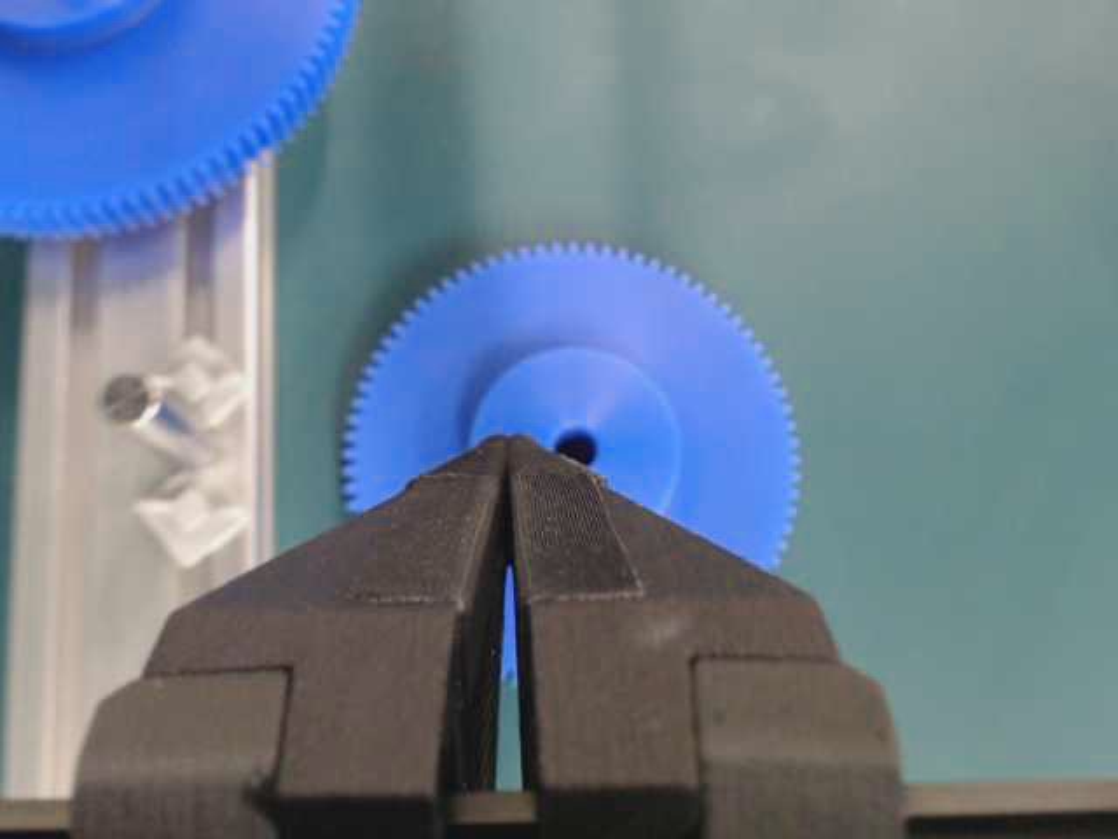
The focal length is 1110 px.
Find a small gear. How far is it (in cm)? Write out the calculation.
Location: (603, 332)
Opposite edges: (368, 364), (794, 423)
Span in the image = √((794 - 368)² + (423 - 364)²) = 430 px
Real span ≈ 12.5 cm
Depth = focal length × real span / span in the image = 1110 × 12.5 / 430 = 32.3 cm
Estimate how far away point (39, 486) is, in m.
0.293
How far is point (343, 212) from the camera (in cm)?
34.8
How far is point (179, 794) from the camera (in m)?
0.075
